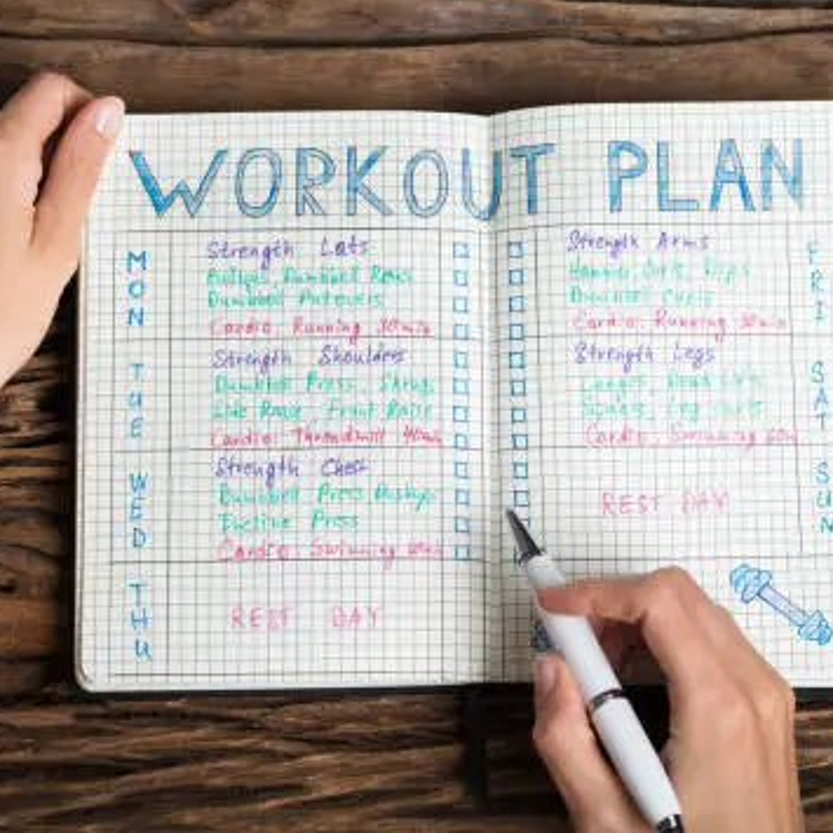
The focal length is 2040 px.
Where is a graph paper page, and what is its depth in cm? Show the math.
Location: (712, 371)
Endpoints: (655, 109), (791, 681)
Apparent span = √((791 - 655)² + (681 - 109)²) = 588 px
Real span ≈ 21.2 cm
Distance = focal length · real span / apparent span = 2040 · 21.2 / 588 = 73.6 cm
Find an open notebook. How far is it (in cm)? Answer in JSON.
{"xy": [486, 385], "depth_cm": 73.5}
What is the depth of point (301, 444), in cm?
73.1
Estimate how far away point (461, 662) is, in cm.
72.6
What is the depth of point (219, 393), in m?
0.73
